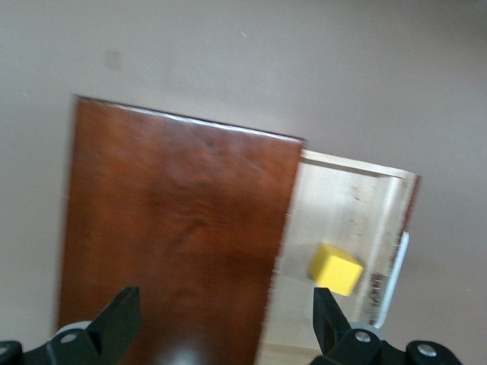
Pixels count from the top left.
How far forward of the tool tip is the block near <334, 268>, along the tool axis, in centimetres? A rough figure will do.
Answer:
23
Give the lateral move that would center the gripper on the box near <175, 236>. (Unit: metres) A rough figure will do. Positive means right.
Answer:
-0.07
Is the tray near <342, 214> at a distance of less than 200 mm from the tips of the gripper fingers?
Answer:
no
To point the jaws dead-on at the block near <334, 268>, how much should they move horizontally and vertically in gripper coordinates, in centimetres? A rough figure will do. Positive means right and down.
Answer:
(13, 7)
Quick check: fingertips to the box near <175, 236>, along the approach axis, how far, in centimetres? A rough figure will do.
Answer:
18
